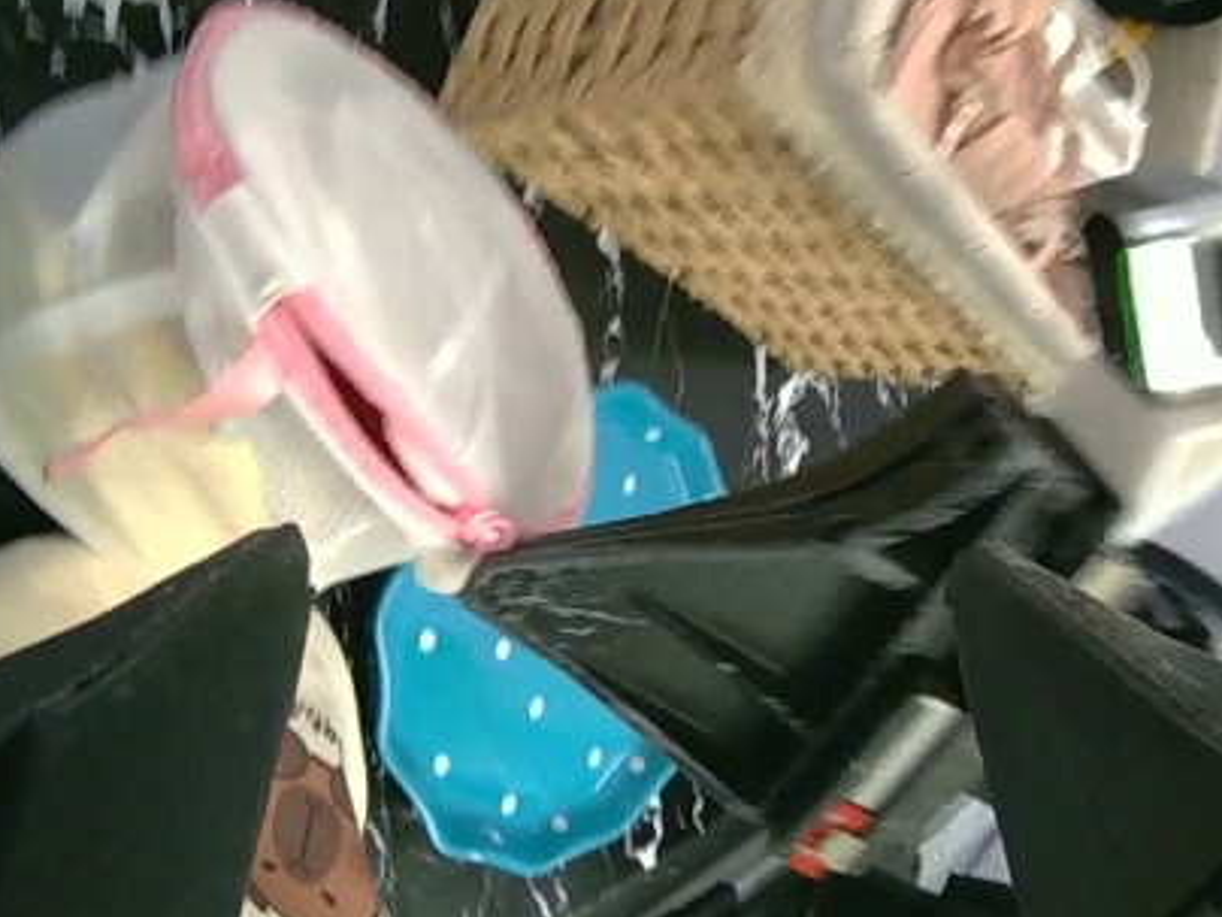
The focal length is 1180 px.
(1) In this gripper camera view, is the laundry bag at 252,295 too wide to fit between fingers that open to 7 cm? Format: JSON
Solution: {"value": true}
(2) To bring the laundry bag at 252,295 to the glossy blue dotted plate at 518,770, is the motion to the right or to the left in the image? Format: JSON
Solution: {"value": "right"}
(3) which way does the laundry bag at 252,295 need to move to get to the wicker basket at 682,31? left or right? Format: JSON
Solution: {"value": "right"}
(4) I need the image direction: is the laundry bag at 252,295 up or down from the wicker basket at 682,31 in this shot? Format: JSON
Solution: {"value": "down"}
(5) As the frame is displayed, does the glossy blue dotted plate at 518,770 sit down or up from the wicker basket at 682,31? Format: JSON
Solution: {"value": "down"}
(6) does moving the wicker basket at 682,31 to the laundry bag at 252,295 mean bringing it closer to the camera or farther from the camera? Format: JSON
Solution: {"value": "closer"}
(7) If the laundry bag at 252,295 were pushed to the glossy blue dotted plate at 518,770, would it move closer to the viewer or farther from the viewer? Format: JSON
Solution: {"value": "farther"}
